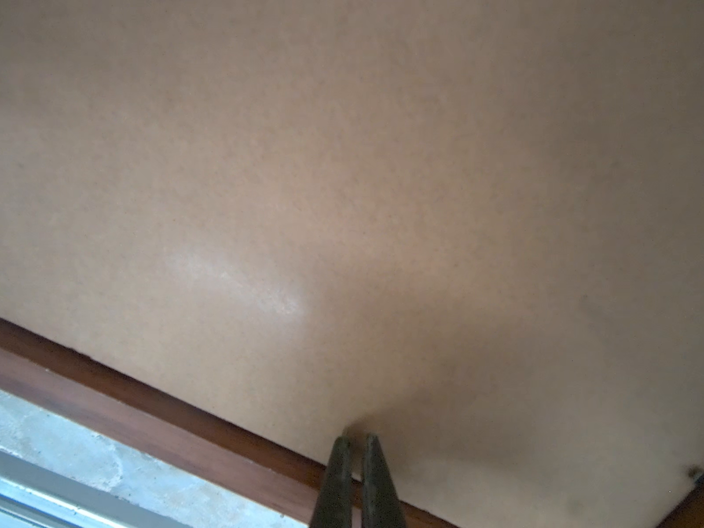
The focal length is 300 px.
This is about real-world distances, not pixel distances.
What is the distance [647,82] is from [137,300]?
0.487ft

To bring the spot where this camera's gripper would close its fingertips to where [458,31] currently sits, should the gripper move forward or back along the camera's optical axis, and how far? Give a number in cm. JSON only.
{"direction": "back", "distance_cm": 1.9}

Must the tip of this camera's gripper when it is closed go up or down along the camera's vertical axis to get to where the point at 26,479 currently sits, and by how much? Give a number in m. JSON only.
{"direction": "down", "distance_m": 0.030}

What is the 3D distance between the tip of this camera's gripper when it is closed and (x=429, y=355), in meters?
0.037

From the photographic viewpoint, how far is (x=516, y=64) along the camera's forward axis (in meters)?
0.071

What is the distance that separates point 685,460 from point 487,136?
0.374ft

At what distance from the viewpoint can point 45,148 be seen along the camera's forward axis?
0.089m

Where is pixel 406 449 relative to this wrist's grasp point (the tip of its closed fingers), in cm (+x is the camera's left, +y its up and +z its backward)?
(-1.6, -0.3, -0.6)

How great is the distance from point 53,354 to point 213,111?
0.307ft

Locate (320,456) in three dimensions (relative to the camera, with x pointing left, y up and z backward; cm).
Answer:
(1.1, -6.4, -10.1)

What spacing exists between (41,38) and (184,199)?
1.94 inches

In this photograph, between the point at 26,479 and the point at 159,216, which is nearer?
the point at 159,216

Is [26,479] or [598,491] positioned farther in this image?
[26,479]

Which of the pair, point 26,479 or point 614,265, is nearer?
point 614,265

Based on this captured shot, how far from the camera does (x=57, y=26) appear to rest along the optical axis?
8.1 cm

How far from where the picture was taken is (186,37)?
7.8 centimetres

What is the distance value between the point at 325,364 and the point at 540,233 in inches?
2.80

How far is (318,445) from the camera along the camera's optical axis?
10.0cm

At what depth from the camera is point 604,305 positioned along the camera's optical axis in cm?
7.9

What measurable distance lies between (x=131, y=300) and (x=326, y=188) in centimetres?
7.1

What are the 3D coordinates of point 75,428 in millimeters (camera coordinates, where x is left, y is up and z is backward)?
(111, -61, -118)

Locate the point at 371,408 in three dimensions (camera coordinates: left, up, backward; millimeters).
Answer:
(-6, -45, -95)

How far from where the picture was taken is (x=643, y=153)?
72 millimetres

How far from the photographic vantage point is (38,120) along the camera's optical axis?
8.7 centimetres

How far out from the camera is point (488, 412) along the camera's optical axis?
0.090m
